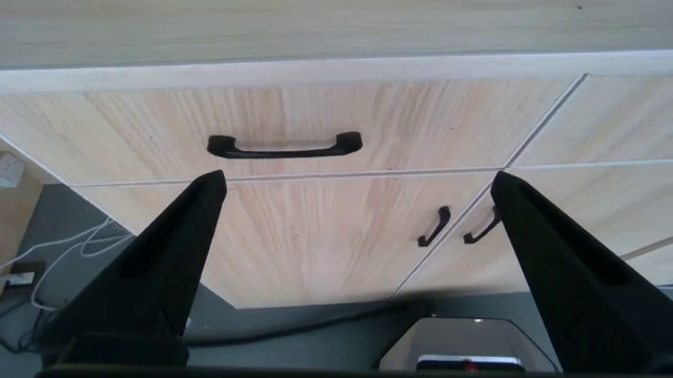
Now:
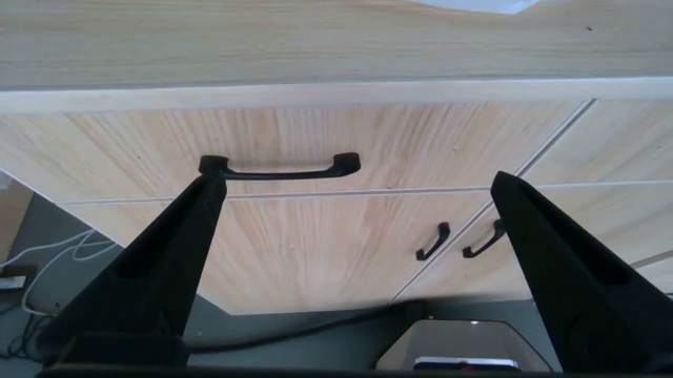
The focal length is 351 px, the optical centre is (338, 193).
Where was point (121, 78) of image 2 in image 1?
[135, 57]
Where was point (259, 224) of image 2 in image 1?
[264, 208]
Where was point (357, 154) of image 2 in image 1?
[358, 133]
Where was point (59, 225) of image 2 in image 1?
[69, 218]
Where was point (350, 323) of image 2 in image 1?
[354, 316]
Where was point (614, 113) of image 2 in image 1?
[605, 90]
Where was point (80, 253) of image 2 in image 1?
[88, 249]
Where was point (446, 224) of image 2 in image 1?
[446, 208]
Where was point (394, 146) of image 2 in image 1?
[394, 125]
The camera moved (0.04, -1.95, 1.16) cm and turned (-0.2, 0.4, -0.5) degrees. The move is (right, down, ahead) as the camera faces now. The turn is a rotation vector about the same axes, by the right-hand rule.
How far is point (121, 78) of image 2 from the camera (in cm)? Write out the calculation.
Same point in image 1: (135, 57)
Lens distortion: small
Corrected for the turn = (135, 57) rotated by (0.2, -0.4, 0.5) degrees = (133, 53)
Shift in y = 53 - 78 = -25 px
Pixels from centre = 53 - 193 = -140 px
Depth = (focal length * move down - pixels from centre * move ahead) / shift = (351 * (-1.95) - (-140) * 1.16) / (-25) = (-684.45 - (-162.4)) / (-25) = -522.05 / (-25) = 20.9 cm
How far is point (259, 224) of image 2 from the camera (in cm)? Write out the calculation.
Same point in image 1: (264, 208)
Lens distortion: small
Corrected for the turn = (264, 208) rotated by (0.2, -0.4, 0.5) degrees = (261, 206)
Shift in y = 206 - 224 = -18 px
Pixels from centre = 206 - 193 = 13 px
Depth = (focal length * move down - pixels from centre * move ahead) / shift = (351 * (-1.95) - 13 * 1.16) / (-18) = (-684.45 - 15.08) / (-18) = -699.53 / (-18) = 38.9 cm
